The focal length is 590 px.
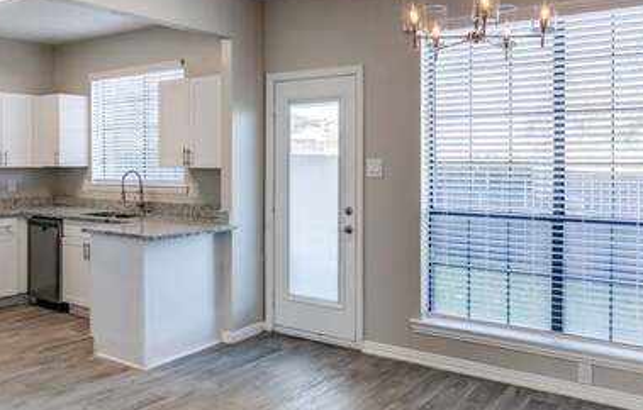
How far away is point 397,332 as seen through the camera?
169 inches

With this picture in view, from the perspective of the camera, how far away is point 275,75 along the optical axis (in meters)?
4.84

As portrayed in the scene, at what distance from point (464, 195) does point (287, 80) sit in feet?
5.75

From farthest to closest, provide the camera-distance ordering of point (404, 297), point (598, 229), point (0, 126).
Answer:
point (0, 126), point (404, 297), point (598, 229)

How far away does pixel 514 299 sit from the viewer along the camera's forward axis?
3784 mm

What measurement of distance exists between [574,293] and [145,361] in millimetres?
2855

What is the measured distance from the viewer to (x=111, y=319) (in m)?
4.45

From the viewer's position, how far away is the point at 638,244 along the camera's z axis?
129 inches

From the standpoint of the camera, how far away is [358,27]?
14.2 ft

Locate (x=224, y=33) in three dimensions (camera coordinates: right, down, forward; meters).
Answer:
(-0.73, -1.33, 4.57)

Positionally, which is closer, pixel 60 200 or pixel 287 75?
pixel 287 75

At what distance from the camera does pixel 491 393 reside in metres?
3.61

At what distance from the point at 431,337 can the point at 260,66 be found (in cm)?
254

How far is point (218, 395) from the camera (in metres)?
3.74

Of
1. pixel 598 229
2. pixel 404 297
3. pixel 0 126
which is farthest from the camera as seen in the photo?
pixel 0 126

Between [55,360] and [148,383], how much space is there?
94 centimetres

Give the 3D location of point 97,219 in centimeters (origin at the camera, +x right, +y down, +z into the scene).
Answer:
(-201, 12, 562)

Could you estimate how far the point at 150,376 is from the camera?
408 cm

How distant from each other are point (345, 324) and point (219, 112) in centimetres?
198

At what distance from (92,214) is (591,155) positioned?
463 cm

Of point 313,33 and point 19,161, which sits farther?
point 19,161

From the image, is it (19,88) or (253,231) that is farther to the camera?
(19,88)

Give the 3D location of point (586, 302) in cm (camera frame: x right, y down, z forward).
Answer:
(160, 59, 350)
